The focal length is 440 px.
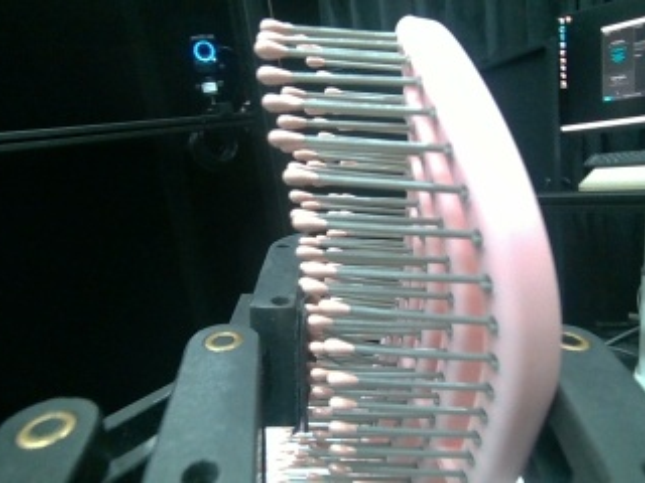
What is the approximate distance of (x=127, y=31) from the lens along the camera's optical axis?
111.5 centimetres

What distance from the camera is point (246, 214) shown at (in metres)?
1.43

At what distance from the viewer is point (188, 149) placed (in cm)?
125.6

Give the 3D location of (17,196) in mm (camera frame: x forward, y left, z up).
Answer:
(939, 648, 97)

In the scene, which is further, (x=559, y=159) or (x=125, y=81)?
(x=559, y=159)

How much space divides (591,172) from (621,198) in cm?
37.6

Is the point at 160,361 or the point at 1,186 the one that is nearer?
the point at 1,186

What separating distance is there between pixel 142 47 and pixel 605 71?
1.31m

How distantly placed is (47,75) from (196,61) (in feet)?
1.29

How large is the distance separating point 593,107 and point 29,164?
152.1 cm

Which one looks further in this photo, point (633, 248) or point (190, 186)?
point (633, 248)

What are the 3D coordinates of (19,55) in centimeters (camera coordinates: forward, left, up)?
(94.3, 64.8, 39.9)

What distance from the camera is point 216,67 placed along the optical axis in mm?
1283

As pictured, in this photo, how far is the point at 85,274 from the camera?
1062 mm

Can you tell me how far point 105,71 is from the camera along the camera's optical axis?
1077mm

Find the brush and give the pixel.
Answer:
(494, 250)

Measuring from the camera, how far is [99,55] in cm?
106.5

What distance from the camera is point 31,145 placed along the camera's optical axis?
91.7 cm
